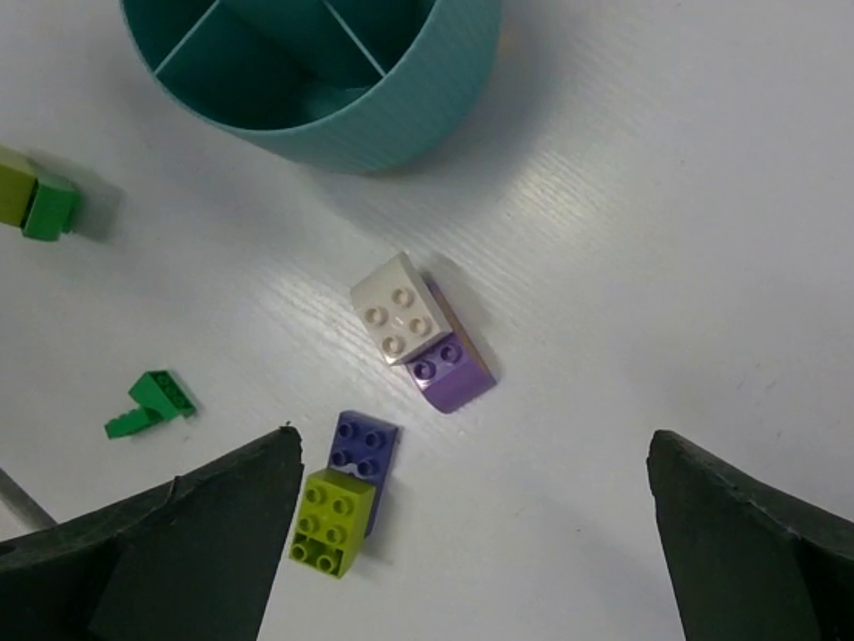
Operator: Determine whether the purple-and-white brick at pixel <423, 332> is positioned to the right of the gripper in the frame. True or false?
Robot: False
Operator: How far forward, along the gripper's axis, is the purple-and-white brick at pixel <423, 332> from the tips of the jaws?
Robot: 111 mm
